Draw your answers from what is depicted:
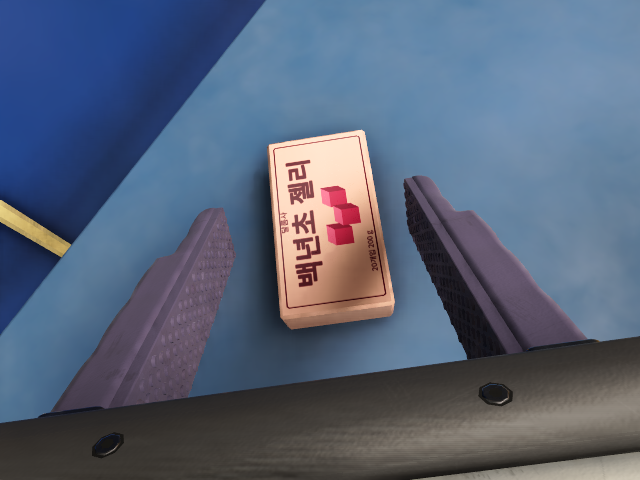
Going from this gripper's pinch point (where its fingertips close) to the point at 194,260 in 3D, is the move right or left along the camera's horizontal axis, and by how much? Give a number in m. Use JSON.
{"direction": "left", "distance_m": 0.040}

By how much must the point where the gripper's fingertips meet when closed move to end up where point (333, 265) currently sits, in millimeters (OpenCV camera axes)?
(8, 21, 15)

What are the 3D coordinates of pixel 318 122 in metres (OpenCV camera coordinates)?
(-0.001, -0.069, 0.283)

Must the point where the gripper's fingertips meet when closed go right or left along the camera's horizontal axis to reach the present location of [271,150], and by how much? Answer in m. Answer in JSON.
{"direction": "left", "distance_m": 0.024}

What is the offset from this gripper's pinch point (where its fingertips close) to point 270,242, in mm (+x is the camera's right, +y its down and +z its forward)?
(-25, 11, 49)

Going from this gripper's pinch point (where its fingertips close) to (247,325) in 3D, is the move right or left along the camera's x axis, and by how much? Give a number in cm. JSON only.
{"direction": "left", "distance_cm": 3.5}

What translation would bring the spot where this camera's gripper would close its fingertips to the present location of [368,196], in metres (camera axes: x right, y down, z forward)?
(0.025, -0.012, 0.026)

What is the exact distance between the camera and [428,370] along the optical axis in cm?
7.7

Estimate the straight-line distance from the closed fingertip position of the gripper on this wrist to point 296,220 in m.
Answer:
0.027

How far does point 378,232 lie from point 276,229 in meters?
0.049

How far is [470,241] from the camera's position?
0.138 metres

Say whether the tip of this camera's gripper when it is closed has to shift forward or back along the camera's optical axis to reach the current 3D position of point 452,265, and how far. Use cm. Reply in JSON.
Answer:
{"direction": "back", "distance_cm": 7.7}

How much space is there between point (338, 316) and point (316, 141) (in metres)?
0.092

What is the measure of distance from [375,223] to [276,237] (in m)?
0.048

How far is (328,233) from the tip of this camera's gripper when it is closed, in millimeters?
23

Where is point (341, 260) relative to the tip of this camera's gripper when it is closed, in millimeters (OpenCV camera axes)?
(11, 19, 15)

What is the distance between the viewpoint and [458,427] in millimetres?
65

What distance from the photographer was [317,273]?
0.222 metres

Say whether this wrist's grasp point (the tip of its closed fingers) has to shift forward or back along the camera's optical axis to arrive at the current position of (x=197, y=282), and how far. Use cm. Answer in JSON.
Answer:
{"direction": "back", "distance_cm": 5.2}

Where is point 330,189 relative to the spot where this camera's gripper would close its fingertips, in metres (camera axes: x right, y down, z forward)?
(0.006, -0.016, 0.030)
